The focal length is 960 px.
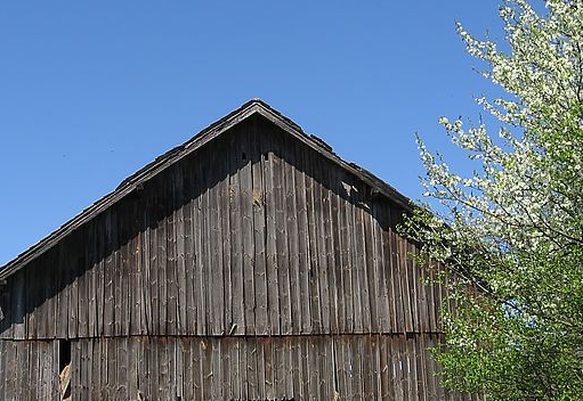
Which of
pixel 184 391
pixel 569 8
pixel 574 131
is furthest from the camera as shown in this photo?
pixel 184 391

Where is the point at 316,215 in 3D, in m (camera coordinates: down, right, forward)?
(0.38, 0.61, 23.45)

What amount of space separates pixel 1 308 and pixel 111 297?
2.56 m

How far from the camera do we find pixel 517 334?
34.6ft

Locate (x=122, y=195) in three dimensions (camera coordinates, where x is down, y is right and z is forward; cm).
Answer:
(-12, -397, 2254)

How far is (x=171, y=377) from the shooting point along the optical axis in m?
22.4

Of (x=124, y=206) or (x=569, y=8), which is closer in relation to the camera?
(x=569, y=8)

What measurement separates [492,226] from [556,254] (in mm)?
4112

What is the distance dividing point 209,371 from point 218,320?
3.99 feet

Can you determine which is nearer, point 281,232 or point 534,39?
point 534,39

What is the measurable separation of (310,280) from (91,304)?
5.22m

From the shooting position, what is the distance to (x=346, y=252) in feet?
76.6

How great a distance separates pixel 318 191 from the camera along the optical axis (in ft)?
77.4

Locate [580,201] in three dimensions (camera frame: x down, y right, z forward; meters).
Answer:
(0.01, 3.33, 11.03)

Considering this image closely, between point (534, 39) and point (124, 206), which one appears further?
point (124, 206)

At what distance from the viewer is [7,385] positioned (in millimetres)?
22263

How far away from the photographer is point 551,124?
11028mm

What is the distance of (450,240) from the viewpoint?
1727 cm

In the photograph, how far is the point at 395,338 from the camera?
23117 millimetres

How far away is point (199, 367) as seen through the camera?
22463mm

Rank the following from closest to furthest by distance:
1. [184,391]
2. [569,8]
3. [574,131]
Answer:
[574,131]
[569,8]
[184,391]

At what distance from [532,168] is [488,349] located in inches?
122

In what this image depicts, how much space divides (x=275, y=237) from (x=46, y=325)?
5782mm
